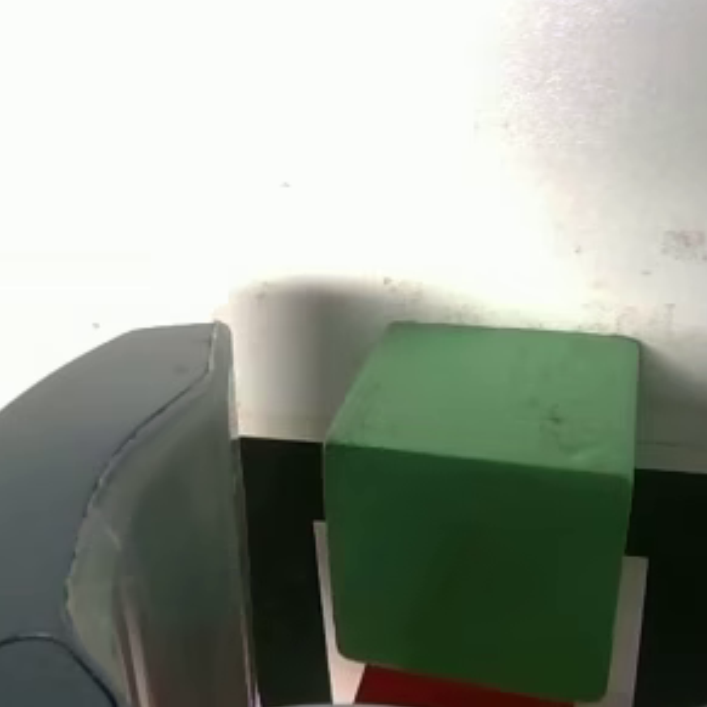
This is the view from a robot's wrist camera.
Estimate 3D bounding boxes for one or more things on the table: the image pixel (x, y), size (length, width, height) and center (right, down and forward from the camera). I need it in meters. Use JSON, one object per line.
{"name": "green block", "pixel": [479, 479], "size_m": [0.039, 0.038, 0.042], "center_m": [0.020, 0.021, 0.149]}

